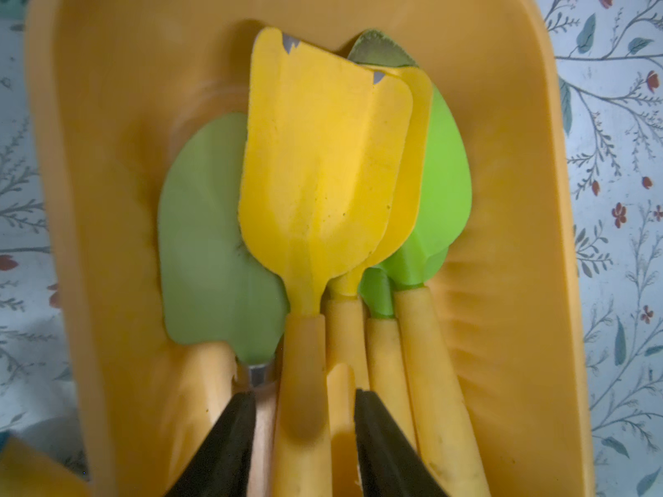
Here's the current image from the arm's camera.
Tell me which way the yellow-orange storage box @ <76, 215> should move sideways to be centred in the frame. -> right
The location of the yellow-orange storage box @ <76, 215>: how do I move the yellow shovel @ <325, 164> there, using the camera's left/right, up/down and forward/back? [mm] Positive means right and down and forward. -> [-62, 24, -44]
